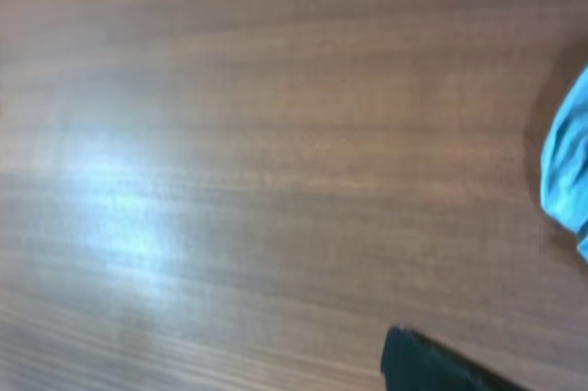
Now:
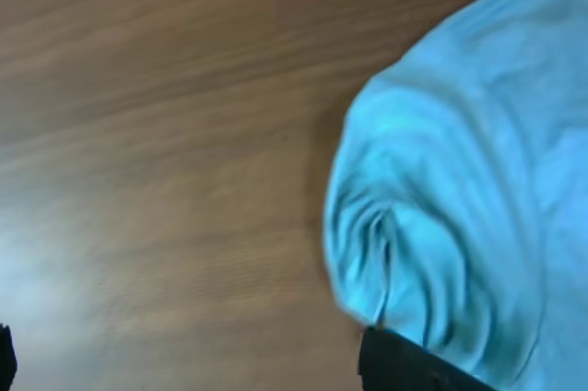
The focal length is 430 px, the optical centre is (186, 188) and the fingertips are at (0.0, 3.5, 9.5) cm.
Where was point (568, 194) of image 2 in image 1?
out of view
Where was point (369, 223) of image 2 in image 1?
out of view
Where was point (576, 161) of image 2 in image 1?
out of view
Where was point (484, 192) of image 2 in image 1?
out of view
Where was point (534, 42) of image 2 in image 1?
out of view
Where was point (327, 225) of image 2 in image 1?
[550, 137]
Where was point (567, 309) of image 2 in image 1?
out of view
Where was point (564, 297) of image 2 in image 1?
out of view
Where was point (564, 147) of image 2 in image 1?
out of view
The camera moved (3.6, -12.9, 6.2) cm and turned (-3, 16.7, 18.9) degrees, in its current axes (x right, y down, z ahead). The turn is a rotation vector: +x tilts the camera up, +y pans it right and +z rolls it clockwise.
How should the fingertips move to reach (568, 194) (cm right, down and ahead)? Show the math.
Match in image 1: out of view, so can't triangulate
Depth by eye ≈ 21.9 cm
Right of the camera ≈ 19.7 cm
Down from the camera ≈ 0.3 cm
Offset = (right, down, depth) - fingertips = (19.7, 0.3, 21.9) - (0.0, 3.5, 9.5) = (19.7, -3.2, 12.4) cm
Between the fingers? no
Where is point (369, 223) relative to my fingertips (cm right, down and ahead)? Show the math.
Match in image 1: out of view, so can't triangulate
Depth by eye ≈ 24.1 cm
Right of the camera = (x - centre x) · depth / focal length = (369 - 186) · 24.1 / 430 = 10.3 cm
Down from the camera = (y - centre y) · depth / focal length = (223 - 188) · 24.1 / 430 = 2.0 cm
Offset = (right, down, depth) - fingertips = (10.3, 2.0, 24.1) - (0.0, 3.5, 9.5) = (10.3, -1.5, 14.6) cm
Between the fingers? no
